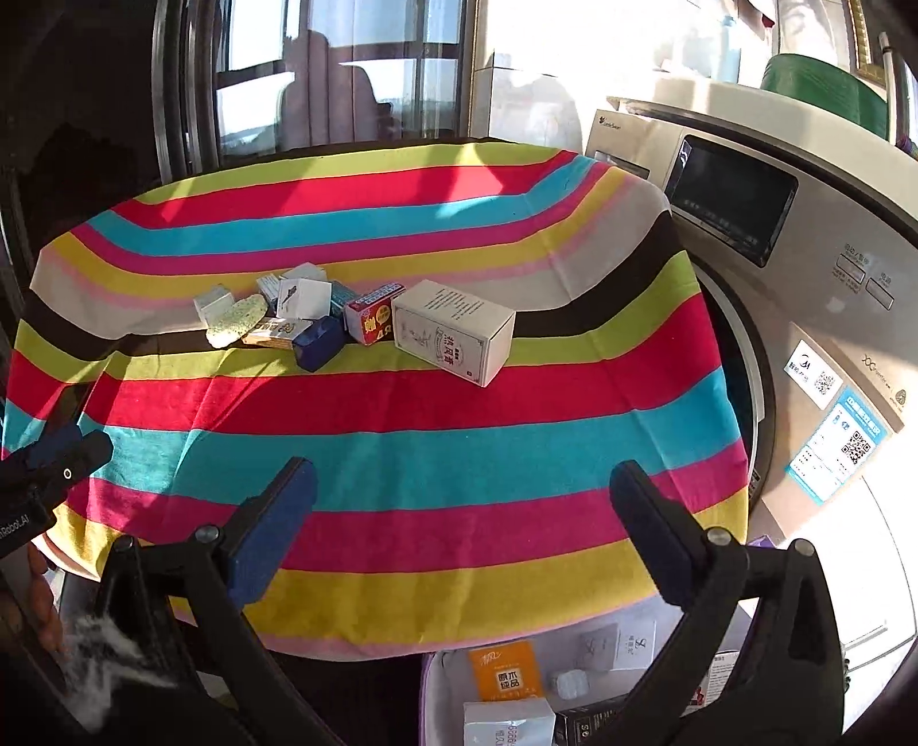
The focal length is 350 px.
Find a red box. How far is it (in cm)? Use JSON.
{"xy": [370, 319], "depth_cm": 31.2}
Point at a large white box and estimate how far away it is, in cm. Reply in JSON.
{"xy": [454, 332], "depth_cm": 27.5}
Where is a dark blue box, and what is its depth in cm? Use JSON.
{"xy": [319, 342], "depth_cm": 29.1}
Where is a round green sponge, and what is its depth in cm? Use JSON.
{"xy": [237, 319], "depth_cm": 30.1}
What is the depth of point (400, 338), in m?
0.315
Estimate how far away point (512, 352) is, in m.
0.332
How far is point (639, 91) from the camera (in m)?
0.395
